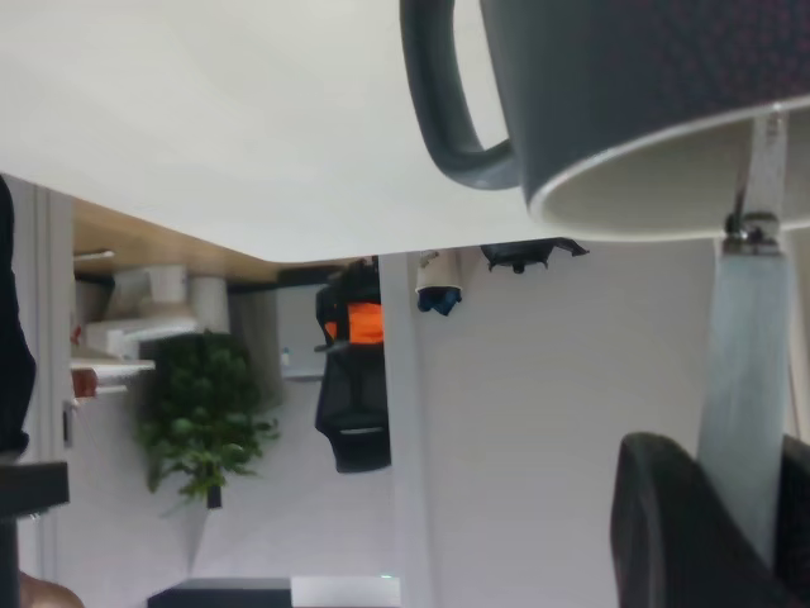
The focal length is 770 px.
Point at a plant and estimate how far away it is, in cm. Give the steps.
Pixel: (204, 427)
Edge pixels: (186, 336), (220, 487)
Size in the image = sqrt((220 - 186)**2 + (487 - 336)**2) = 155 px
Actual size ~ 103.3 cm
Depth = focal length * actual size / size in the image = 770 * 103.3 / 155 = 513.2 cm
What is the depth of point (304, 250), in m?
0.648
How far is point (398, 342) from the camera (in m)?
1.666
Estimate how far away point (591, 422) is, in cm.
152.4
